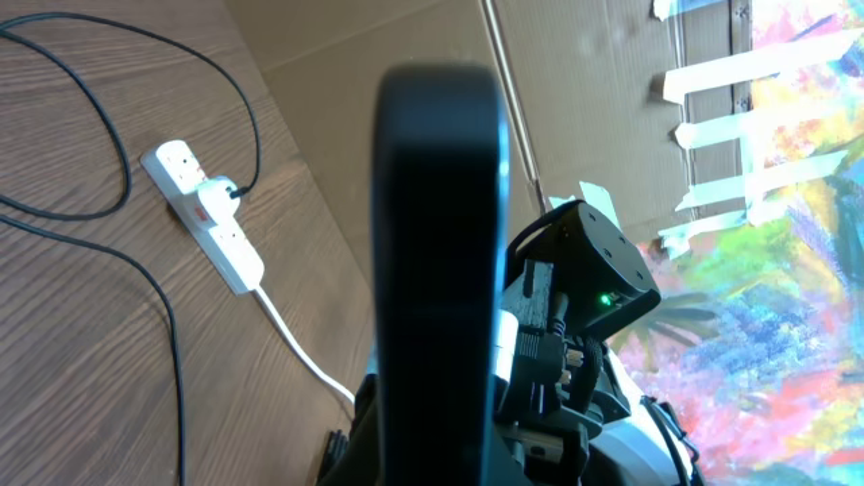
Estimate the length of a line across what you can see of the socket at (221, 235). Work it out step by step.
Physical span ~ 20.3 cm
Opposite edges: (159, 147), (257, 285)
Span in the image = sqrt((257 - 159)**2 + (285 - 147)**2) = 169 px
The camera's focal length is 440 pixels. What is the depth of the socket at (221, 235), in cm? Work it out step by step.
Distance = focal length * physical span / span in the image = 440 * 20.3 / 169 = 52.9 cm
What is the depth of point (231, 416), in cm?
51.4
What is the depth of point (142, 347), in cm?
42.8
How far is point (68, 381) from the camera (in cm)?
35.5
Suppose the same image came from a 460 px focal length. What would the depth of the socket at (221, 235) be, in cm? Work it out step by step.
Distance = focal length * physical span / span in the image = 460 * 20.3 / 169 = 55.3 cm
